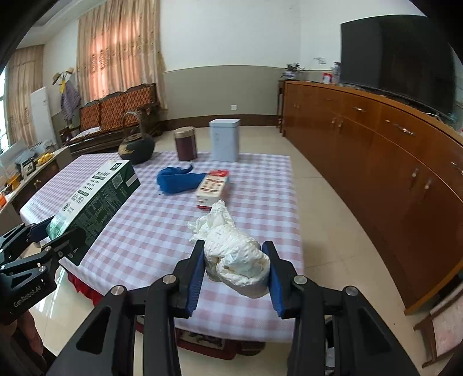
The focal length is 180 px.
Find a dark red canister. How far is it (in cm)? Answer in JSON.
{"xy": [185, 144], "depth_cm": 51.8}
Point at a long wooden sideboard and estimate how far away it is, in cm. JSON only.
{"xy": [376, 150], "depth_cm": 69.6}
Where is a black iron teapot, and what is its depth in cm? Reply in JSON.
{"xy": [135, 147], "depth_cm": 51.6}
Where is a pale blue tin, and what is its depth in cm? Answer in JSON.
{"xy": [224, 140], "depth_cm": 49.7}
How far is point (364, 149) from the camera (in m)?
0.80
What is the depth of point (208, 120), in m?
2.51
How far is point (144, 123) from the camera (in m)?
1.85
